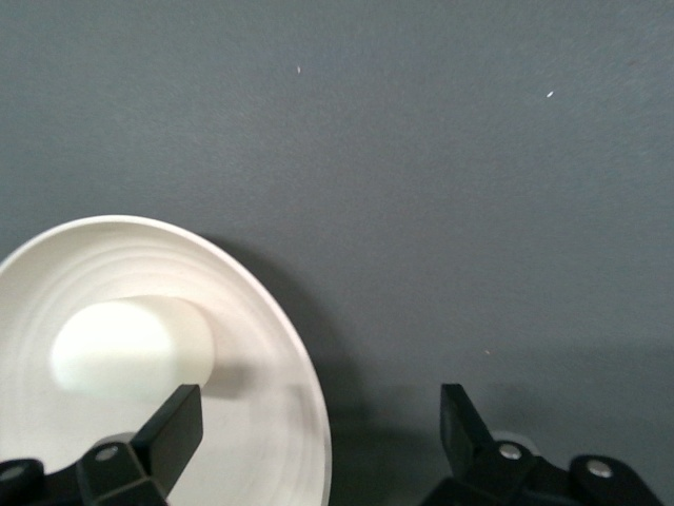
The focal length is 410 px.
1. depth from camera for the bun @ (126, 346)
15.9 cm
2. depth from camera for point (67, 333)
16.2 cm
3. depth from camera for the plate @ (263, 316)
17.5 cm
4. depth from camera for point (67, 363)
16.1 cm
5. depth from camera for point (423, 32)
17.5 cm
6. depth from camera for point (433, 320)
17.7 cm
